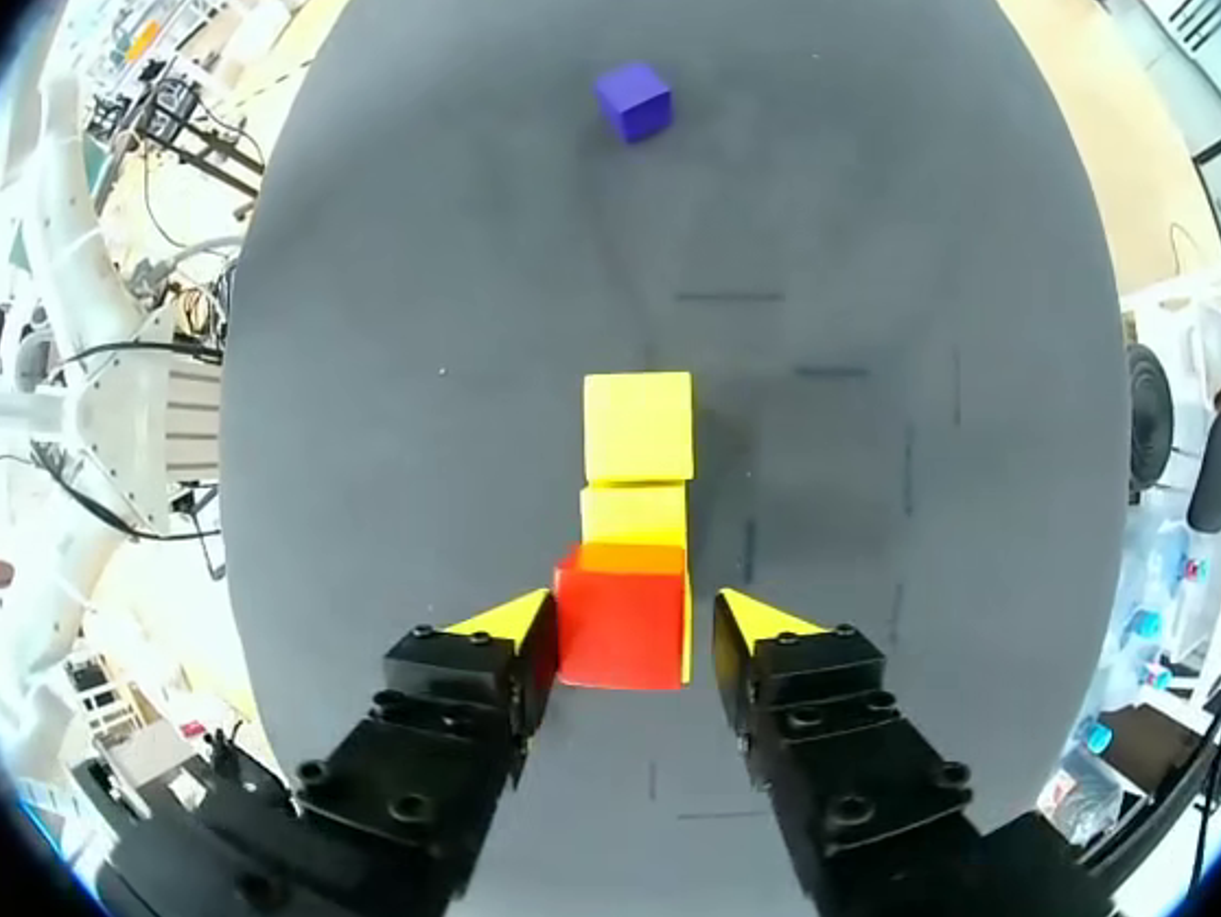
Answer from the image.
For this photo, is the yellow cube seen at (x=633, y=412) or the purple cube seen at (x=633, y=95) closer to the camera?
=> The yellow cube.
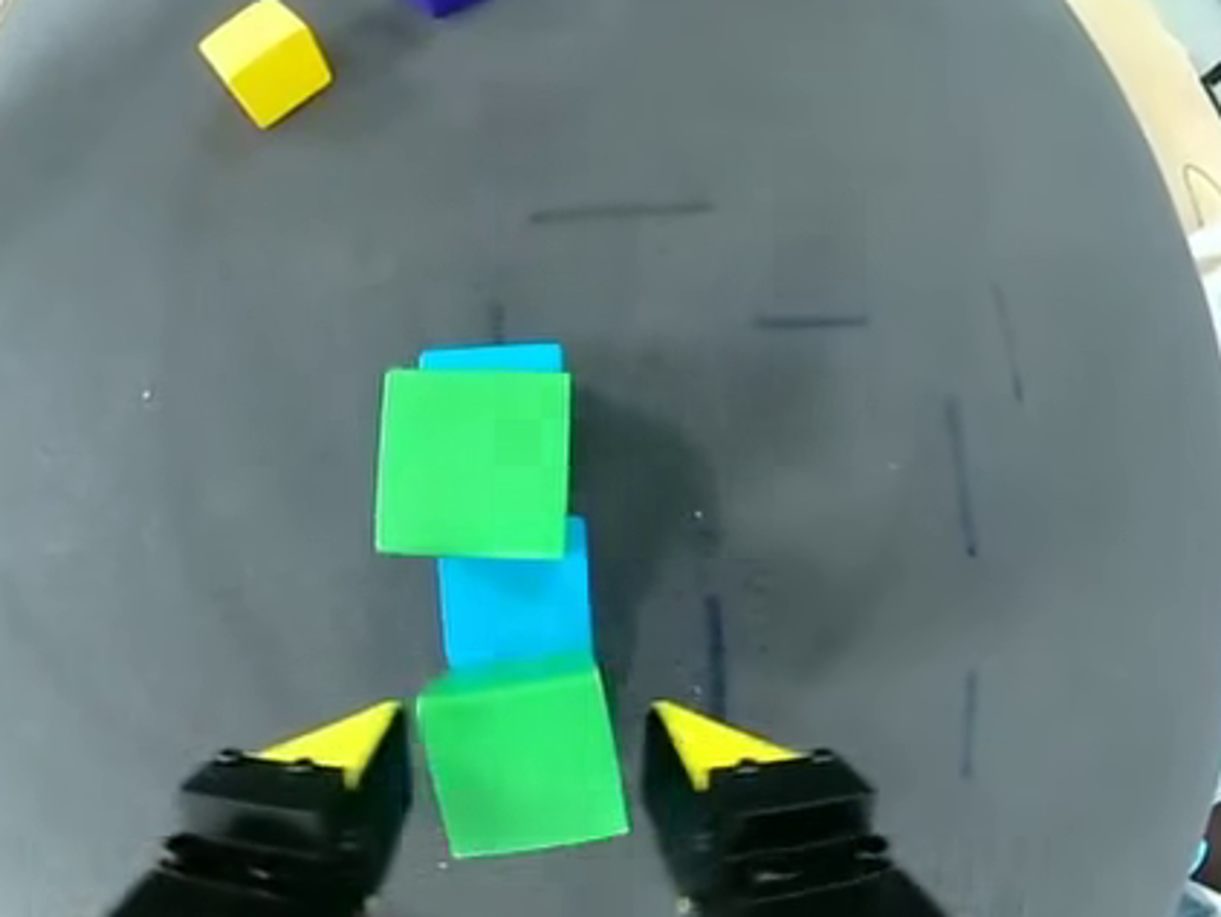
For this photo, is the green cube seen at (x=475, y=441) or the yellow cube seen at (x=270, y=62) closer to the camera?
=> The green cube.
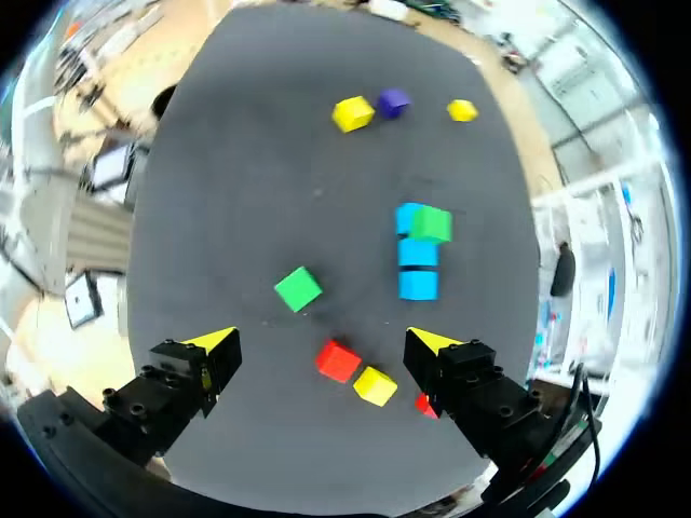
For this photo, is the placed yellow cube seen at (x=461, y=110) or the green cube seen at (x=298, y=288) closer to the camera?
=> The green cube.
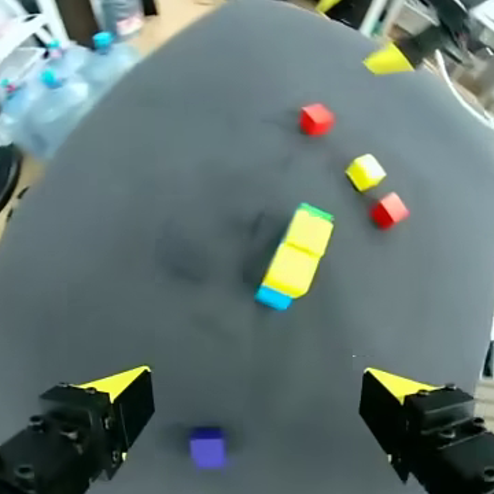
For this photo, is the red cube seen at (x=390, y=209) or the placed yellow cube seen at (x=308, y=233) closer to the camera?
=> The placed yellow cube.
